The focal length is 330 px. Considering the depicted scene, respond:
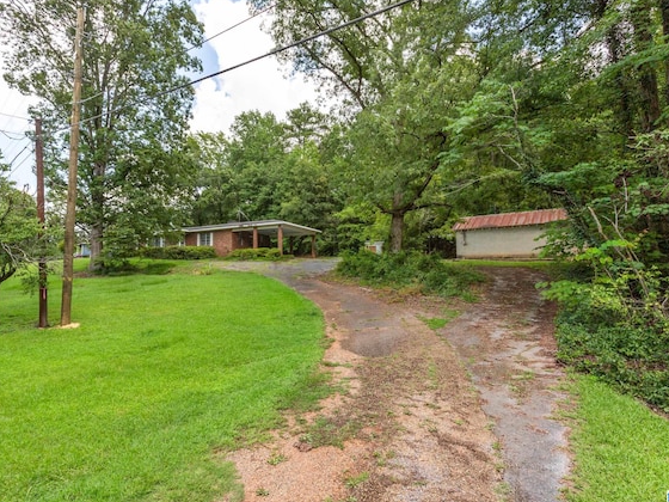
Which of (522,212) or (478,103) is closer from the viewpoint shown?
(478,103)

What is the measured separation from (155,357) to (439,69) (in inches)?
374

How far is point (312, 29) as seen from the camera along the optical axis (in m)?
12.8

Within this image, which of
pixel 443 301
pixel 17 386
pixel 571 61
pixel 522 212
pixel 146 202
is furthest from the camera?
pixel 522 212

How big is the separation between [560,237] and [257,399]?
230 inches

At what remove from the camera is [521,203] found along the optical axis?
11562mm

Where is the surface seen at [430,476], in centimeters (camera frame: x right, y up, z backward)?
(69, -163, -245)

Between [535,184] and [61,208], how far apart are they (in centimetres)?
1379

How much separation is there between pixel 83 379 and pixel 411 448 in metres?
4.05

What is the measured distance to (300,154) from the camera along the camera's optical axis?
31458mm

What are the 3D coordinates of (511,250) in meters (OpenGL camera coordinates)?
(10.64, 0.03, -20.49)

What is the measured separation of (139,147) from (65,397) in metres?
14.5

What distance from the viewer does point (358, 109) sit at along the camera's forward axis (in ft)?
46.0

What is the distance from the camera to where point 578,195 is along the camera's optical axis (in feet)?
19.9

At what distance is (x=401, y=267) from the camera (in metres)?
11.7

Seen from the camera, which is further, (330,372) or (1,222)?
(1,222)

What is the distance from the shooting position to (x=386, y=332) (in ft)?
21.2

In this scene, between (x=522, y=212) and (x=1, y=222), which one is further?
(x=522, y=212)

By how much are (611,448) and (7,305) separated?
43.0ft

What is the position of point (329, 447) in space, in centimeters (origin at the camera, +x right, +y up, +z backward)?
(-5, -164, -279)

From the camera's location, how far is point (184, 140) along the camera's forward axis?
55.9 ft

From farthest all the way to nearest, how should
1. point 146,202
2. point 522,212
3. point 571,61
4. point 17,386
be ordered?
point 522,212 → point 146,202 → point 571,61 → point 17,386

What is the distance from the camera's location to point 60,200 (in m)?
11.4
